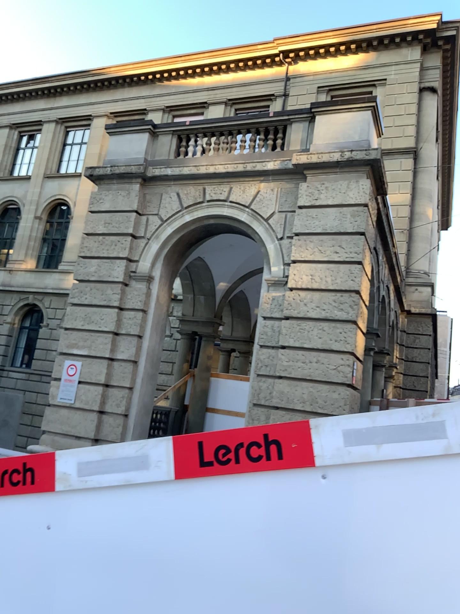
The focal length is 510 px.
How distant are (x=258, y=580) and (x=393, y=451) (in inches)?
23.4

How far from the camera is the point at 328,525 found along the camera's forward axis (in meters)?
1.60

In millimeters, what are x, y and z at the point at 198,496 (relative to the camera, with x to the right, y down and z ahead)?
(-104, 674, 1757)

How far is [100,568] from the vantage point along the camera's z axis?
5.96ft

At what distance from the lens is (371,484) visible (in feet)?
5.18

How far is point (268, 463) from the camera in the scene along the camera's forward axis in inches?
66.7

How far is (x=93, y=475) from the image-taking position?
1.89 meters

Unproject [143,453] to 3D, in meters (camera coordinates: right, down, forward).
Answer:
(-0.31, 0.55, 1.84)

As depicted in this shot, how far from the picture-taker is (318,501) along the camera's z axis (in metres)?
1.62

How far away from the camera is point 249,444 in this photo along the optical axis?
1720 millimetres

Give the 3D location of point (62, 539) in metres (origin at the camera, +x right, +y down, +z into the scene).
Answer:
(-0.62, 0.89, 1.90)

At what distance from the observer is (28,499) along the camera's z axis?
6.51 feet

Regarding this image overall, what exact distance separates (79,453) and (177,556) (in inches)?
20.8

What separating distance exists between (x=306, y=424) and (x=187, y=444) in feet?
1.44

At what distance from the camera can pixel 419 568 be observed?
1.48 metres
